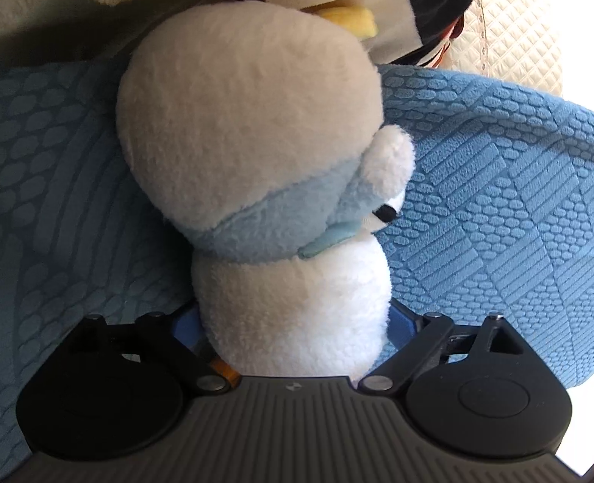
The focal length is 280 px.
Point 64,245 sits 2.4 inches from the camera.
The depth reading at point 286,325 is 3.9 inches.
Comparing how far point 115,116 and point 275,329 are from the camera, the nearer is point 115,116.
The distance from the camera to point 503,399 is 1.8 inches.
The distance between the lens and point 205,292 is 4.2 inches.
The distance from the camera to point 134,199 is 3.5 inches.
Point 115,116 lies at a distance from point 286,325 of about 3.6 inches.
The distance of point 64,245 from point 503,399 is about 4.8 inches.
